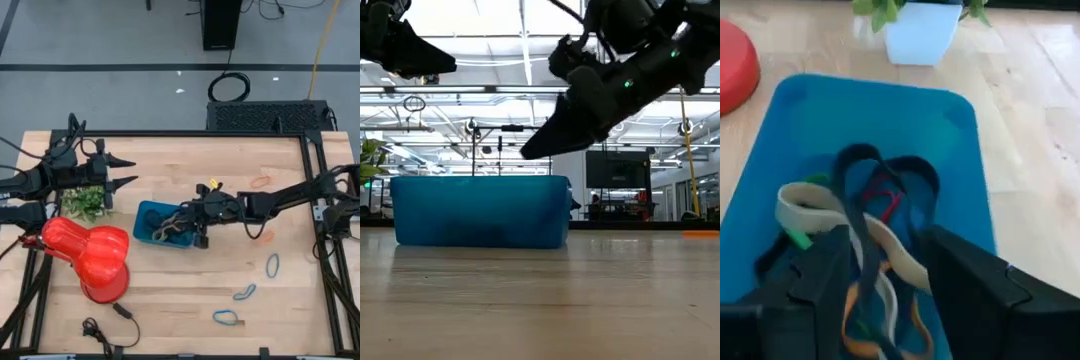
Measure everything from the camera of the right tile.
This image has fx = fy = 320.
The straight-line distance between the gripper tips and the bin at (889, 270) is 8.0 cm.
